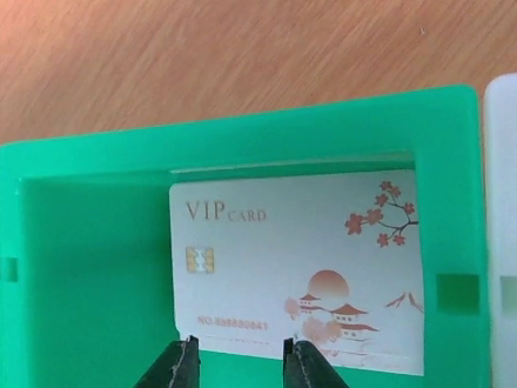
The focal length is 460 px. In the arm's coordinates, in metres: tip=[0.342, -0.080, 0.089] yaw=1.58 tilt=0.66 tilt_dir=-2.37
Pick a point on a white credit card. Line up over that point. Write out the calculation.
White credit card: pixel (309, 258)
Going straight down, the gripper lands at: (323, 313)
Gap right in the picture ≈ -0.004 m
Gap up in the picture ≈ 0.017 m
Picture right, in the arm's axes = (cos(yaw), sin(yaw)) = (cos(1.58), sin(1.58)) = (-0.009, 1.000)
Picture up, in the arm's axes = (-sin(yaw), cos(yaw)) = (-1.000, -0.009)
Move = gap right · picture right + gap up · picture up = -0.004 · (-0.009, 1.000) + 0.017 · (-1.000, -0.009) = (-0.017, -0.004) m
New position = tip + move = (0.342, -0.080) + (-0.017, -0.004) = (0.325, -0.084) m
Length of the move = √((-0.017)² + (-0.004)²) = 0.017 m
Lined up before moving (within 0.02 m)? 0.017 < 0.02, so yes
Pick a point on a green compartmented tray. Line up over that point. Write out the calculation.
Green compartmented tray: pixel (72, 319)
Going straight down, the gripper lands at: (323, 313)
Gap right in the picture ≈ -0.062 m
Gap up in the picture ≈ 0.000 m
Picture right, in the arm's axes = (cos(yaw), sin(yaw)) = (cos(1.58), sin(1.58)) = (-0.009, 1.000)
Picture up, in the arm's axes = (-sin(yaw), cos(yaw)) = (-1.000, -0.009)
Move = gap right · picture right + gap up · picture up = -0.062 · (-0.009, 1.000) + 0.000 · (-1.000, -0.009) = (0.001, -0.062) m
New position = tip + move = (0.342, -0.080) + (0.001, -0.062) = (0.343, -0.142) m
Length of the move = √(0.001² + (-0.062)²) = 0.062 m
Lined up before moving (within 0.02 m)? 0.062 ≥ 0.02, so no
